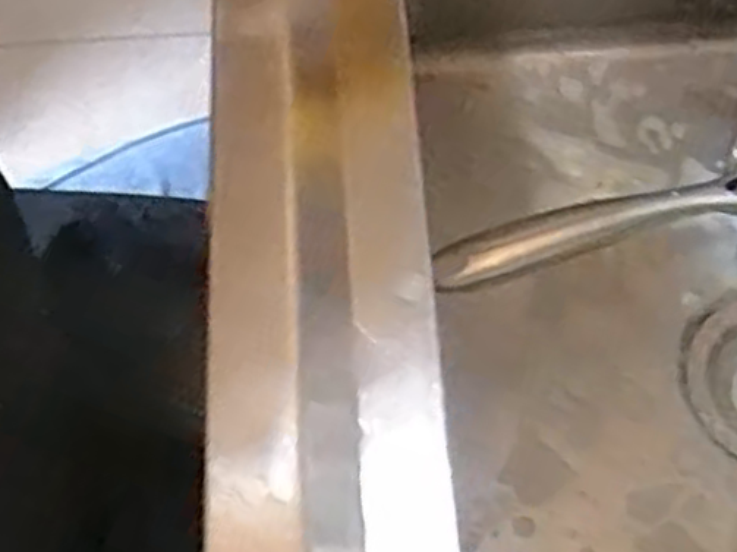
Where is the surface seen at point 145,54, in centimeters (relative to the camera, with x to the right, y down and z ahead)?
(-28.9, -29.1, 132.2)

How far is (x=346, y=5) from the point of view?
1.214ft

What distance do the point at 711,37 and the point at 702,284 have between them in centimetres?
17.4

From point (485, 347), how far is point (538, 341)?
3.1 centimetres

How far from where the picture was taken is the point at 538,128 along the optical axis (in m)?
0.631

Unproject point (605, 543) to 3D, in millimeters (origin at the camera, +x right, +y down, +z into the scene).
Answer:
(125, 140, 514)

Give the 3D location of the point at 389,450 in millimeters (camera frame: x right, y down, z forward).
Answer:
(7, 51, 292)

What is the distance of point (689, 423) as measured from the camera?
0.544 m

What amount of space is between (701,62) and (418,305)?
1.336 feet

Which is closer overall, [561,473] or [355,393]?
[355,393]

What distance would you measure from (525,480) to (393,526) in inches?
10.30

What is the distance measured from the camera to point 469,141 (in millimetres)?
630

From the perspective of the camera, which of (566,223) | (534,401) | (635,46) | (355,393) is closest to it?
(355,393)

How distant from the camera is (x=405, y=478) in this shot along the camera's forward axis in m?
0.288

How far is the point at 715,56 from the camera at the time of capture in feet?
2.074

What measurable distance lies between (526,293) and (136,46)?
90.0 cm

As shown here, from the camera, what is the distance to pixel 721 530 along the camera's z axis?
50.9cm

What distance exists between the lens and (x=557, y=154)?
0.619m

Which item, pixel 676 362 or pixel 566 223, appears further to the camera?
pixel 676 362

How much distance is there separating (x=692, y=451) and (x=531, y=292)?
12.9 cm

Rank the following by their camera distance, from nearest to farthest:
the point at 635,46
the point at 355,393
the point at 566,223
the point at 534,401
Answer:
the point at 355,393 < the point at 566,223 < the point at 534,401 < the point at 635,46

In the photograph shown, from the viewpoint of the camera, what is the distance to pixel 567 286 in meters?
0.588
